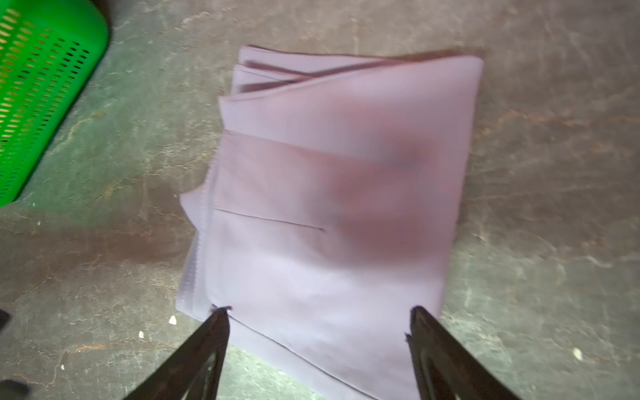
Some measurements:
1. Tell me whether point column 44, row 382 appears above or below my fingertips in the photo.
below
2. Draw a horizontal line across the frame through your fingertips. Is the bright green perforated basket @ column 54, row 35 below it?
no
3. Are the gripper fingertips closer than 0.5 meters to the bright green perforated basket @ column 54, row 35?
yes
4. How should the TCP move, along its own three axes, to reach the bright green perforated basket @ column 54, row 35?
left 0.286 meters; up 0.124 meters; forward 0.223 meters
